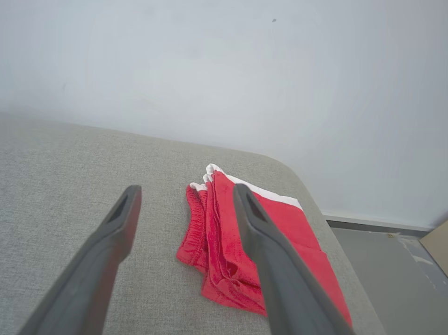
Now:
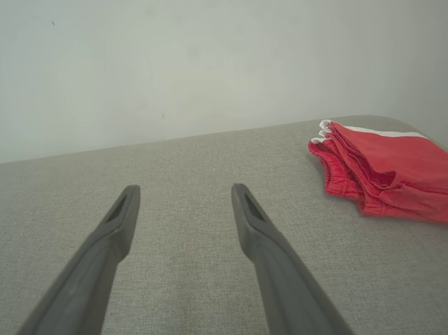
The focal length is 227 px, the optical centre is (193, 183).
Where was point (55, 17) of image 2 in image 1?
out of view
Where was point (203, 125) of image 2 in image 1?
[111, 112]
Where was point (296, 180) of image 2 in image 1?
[157, 228]
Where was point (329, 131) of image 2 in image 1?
[211, 179]
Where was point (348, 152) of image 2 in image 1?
[214, 215]
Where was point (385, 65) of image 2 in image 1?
[303, 112]
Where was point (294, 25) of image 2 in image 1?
[230, 38]
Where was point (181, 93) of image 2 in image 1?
[89, 66]
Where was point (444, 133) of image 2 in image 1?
[332, 186]
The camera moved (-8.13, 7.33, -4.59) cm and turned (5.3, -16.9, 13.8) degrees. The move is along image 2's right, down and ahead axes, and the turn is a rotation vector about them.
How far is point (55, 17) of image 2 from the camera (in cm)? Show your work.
Same point in image 1: out of view, so can't triangulate
Depth by eye ~ 47.6 cm
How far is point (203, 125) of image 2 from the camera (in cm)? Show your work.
Same point in image 1: (111, 112)
Lens distortion: small
Without the rotation = (111, 112) rotated by (-5.3, 16.9, -13.8) degrees = (171, 150)
Disparity in x = 171 - 203 = -32 px
Pixels from centre = 171 - 193 = -22 px
Depth = (focal length * move right - pixels from centre * move ahead) / disparity = (227 * (-8.13) - (-22) * (-4.59)) / (-32) = (-1845.51 - 100.98) / (-32) = -1946.49 / (-32) = 60.8 cm
